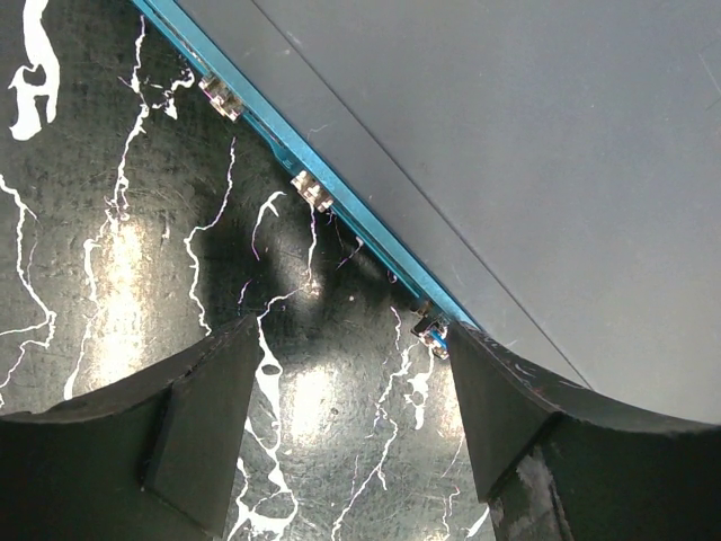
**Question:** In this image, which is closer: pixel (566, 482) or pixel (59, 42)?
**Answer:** Pixel (566, 482).

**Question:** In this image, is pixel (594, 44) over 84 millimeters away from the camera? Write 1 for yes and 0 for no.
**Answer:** 1

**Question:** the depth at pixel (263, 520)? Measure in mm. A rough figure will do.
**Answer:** Looks like 186 millimeters.

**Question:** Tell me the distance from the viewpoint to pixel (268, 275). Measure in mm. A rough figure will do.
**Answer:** I'd say 172 millimeters.

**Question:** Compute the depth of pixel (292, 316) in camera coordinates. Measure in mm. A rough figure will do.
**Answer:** The camera is 177 millimeters from pixel (292, 316).

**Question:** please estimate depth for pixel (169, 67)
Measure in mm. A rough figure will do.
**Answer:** Somewhere near 153 millimeters.

